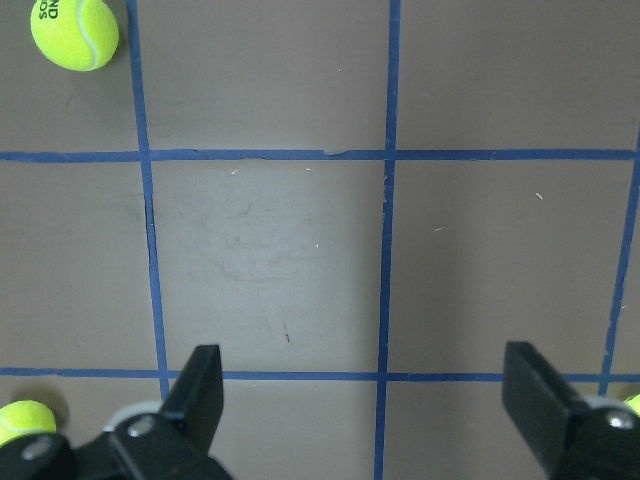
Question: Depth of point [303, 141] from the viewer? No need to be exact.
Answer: 446 millimeters.

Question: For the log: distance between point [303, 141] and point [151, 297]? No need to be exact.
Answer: 226 millimeters.

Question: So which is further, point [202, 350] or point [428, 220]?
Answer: Point [428, 220].

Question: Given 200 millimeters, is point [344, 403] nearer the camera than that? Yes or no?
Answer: No.

